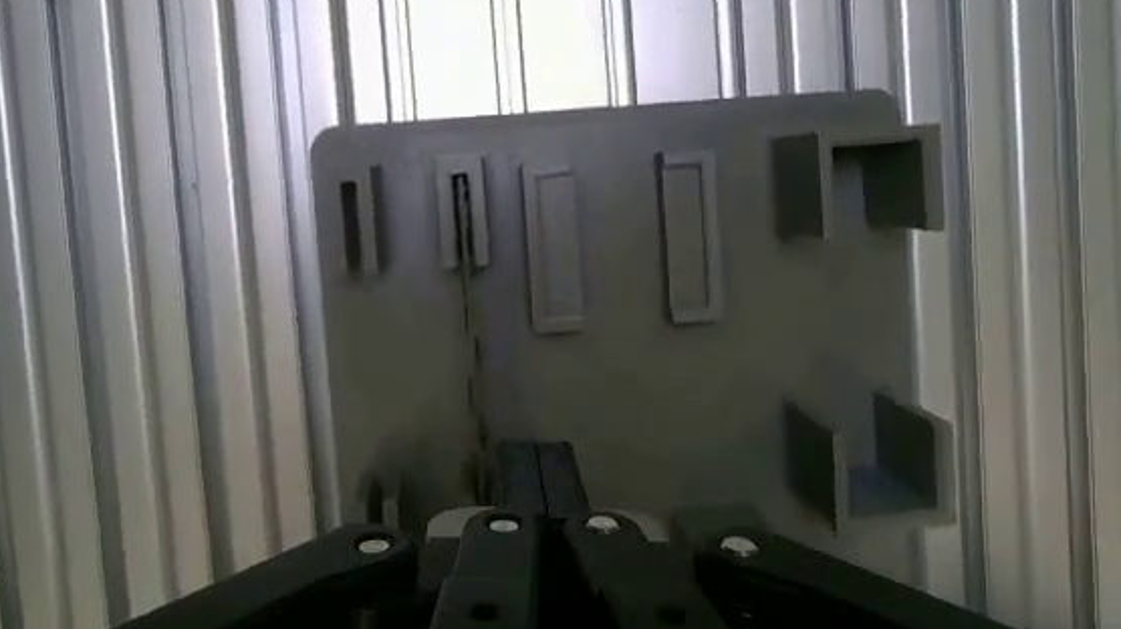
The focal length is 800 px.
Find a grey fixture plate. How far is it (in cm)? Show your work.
Location: (662, 333)
Edge pixels: (329, 357), (909, 334)
Size in pixels = sqrt((909 - 329)**2 + (357 - 334)**2) = 580 px
True size ~ 20.7 cm
Depth = focal length * true size / size in pixels = 800 * 20.7 / 580 = 28.6 cm
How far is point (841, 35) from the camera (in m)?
0.288
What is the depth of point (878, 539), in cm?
28.4
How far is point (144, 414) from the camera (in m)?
0.288
